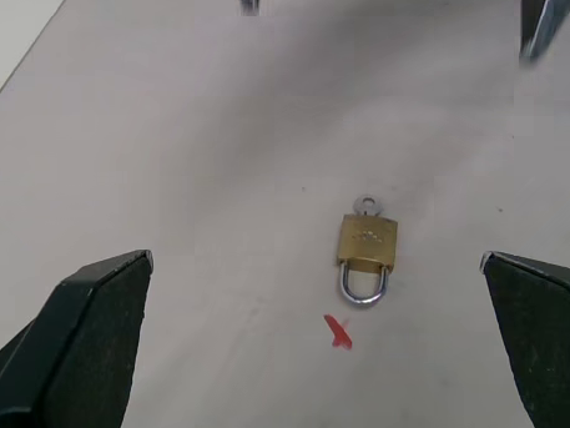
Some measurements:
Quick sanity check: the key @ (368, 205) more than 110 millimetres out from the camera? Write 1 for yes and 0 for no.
1

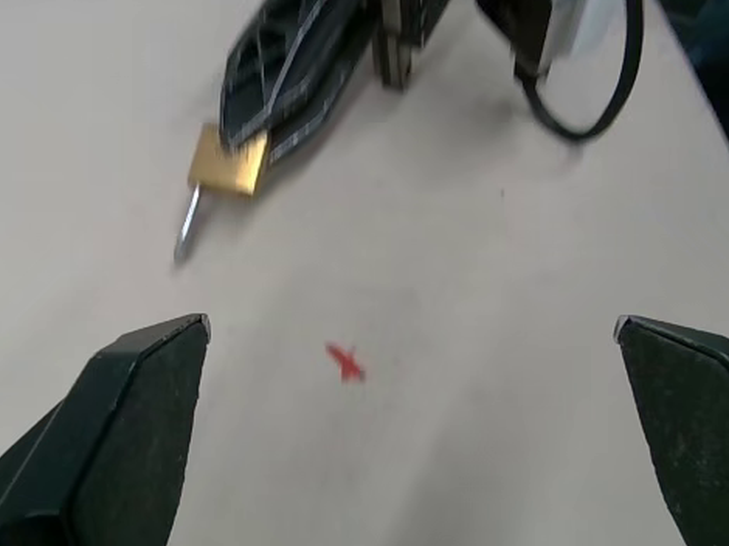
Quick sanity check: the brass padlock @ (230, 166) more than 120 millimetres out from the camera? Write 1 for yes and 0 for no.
1

